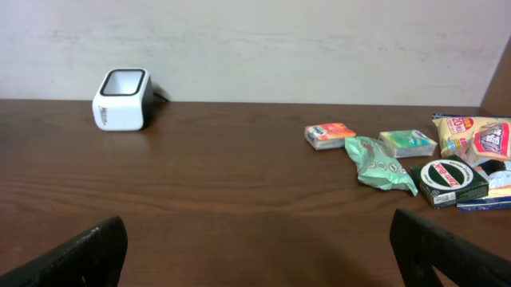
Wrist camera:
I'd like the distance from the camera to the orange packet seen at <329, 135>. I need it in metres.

0.443 m.

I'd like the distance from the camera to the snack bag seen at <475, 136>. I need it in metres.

0.400 m.

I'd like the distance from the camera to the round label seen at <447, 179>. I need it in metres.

0.339 m.

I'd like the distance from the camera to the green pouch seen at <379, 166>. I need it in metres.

0.355 m.

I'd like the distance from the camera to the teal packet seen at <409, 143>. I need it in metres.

0.423 m.

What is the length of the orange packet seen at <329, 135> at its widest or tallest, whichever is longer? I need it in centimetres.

8.5 cm.

